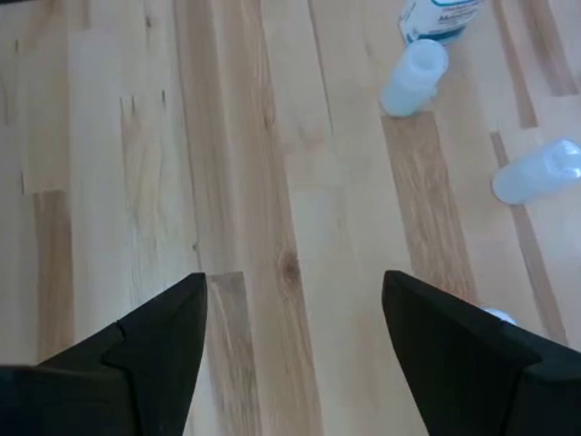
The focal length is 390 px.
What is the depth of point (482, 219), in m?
0.316
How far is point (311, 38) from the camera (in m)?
0.351
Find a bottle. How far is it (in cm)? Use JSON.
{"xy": [552, 167], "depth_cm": 26.3}
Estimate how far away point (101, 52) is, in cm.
34.6
